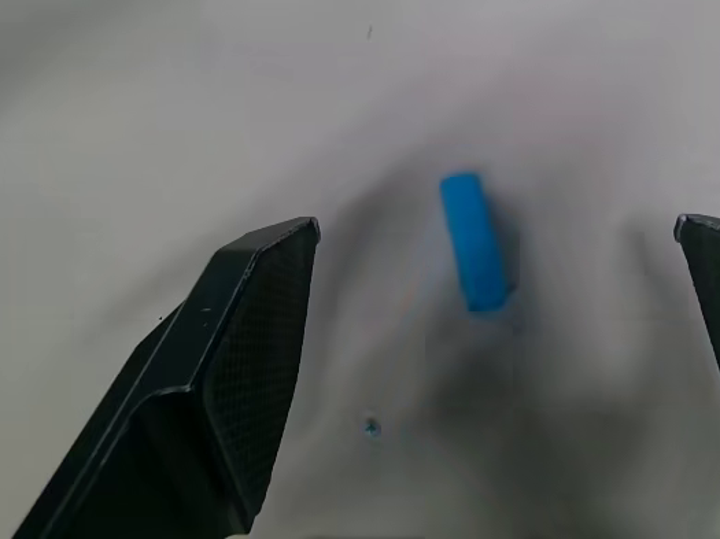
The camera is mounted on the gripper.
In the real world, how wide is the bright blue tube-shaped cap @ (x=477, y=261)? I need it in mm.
11mm.
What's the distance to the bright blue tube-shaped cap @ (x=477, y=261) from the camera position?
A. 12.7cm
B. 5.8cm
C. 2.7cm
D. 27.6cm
A
